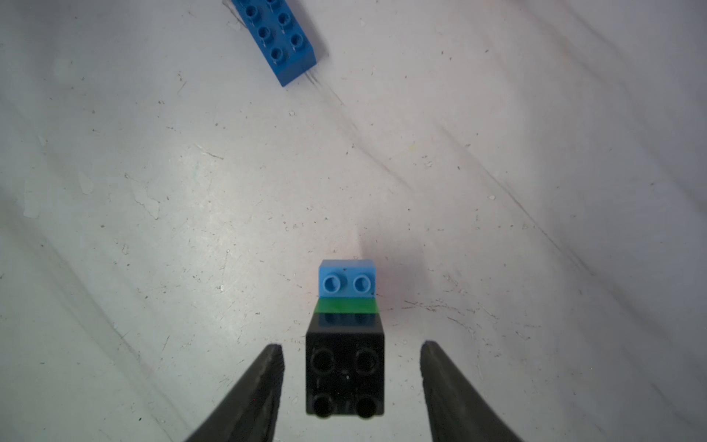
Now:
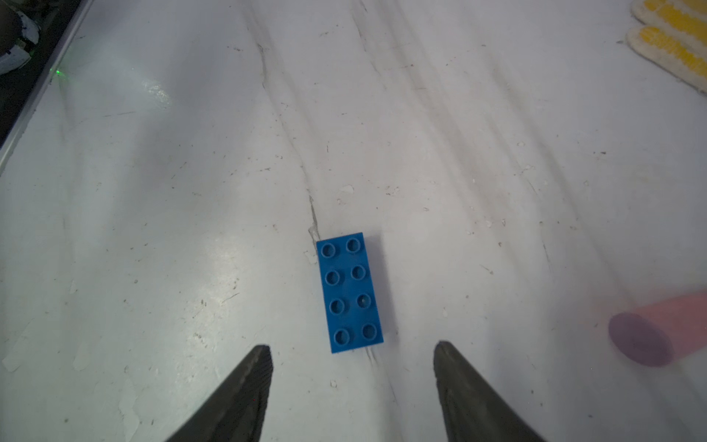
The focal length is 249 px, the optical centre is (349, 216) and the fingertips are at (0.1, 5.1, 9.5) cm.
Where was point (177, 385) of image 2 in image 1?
[172, 167]
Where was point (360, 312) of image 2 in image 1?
[285, 29]
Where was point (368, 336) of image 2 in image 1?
[296, 43]
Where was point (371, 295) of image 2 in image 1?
[289, 13]
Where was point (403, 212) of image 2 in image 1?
out of view
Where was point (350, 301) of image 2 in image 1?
[274, 27]
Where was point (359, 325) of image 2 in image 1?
[287, 39]
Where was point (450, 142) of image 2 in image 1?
out of view
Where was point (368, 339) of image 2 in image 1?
[298, 48]
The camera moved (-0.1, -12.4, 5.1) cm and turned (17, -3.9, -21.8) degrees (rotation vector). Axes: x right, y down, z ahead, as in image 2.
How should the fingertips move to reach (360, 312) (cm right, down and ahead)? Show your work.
In image 1: (285, 29)
Lens distortion: small, but non-square pixels can throw off triangulation
Estimated depth ≈ 15.2 cm
Right of the camera ≈ 0.7 cm
Down from the camera ≈ 5.5 cm
Offset = (right, down, depth) - fingertips = (0.7, 5.5, 15.2) - (0.1, 5.1, 9.5) = (0.6, 0.4, 5.7) cm
Would closing now pinch that exact spot? no
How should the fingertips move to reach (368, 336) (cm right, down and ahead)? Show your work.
In image 1: (296, 43)
Lens distortion: small, but non-square pixels can throw off triangulation
Estimated depth ≈ 14.8 cm
Right of the camera ≈ 1.2 cm
Down from the camera ≈ 6.7 cm
Offset = (right, down, depth) - fingertips = (1.2, 6.7, 14.8) - (0.1, 5.1, 9.5) = (1.1, 1.6, 5.3) cm
Would closing now pinch that exact spot? no
